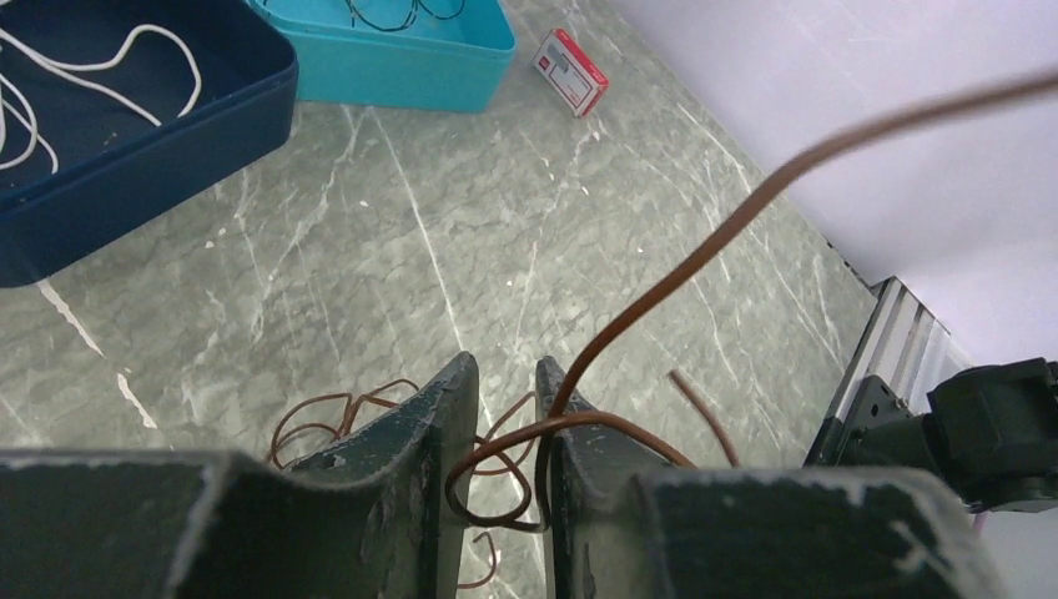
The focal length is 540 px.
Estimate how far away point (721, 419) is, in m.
0.40
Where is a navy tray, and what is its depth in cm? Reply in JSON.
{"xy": [137, 167], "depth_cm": 24.6}
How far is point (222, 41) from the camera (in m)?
0.33
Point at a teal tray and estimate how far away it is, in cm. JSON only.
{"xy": [431, 68], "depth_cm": 37.7}
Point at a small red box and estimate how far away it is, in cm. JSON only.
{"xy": [563, 63], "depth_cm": 48.1}
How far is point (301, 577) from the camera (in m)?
0.04
